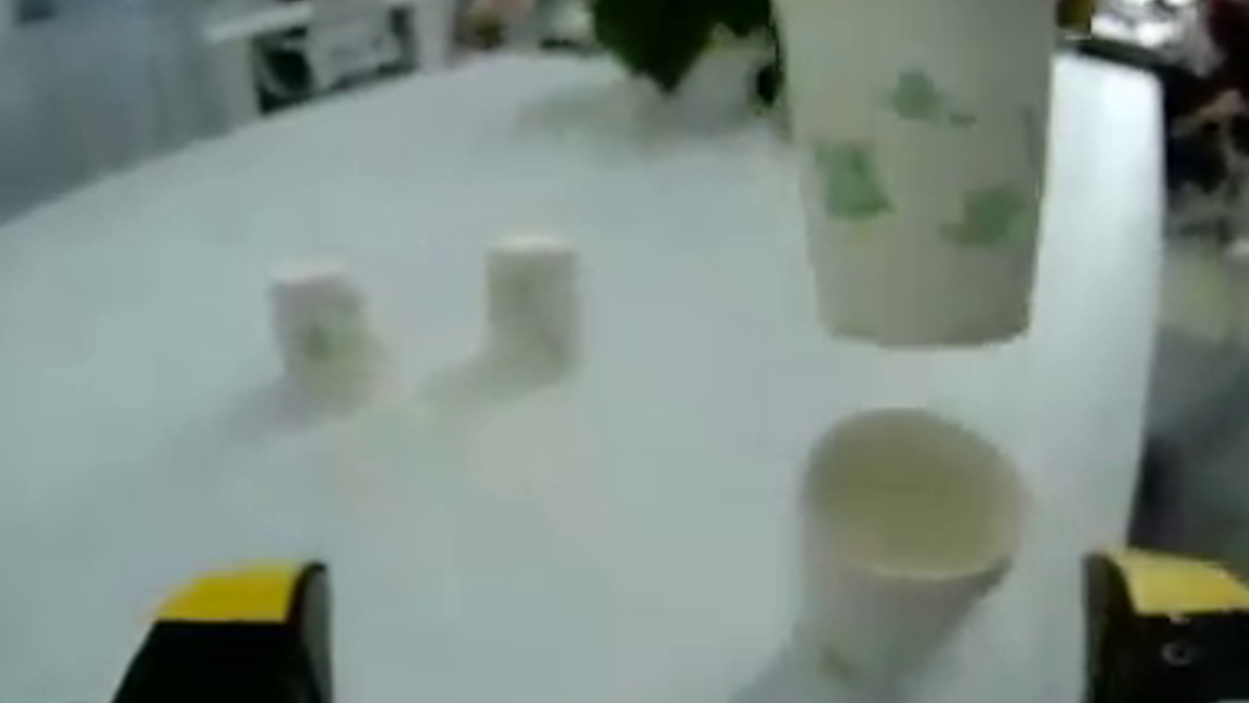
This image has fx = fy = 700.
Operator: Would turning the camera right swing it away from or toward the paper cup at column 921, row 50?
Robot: toward
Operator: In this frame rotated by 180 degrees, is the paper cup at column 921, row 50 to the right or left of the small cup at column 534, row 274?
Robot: left
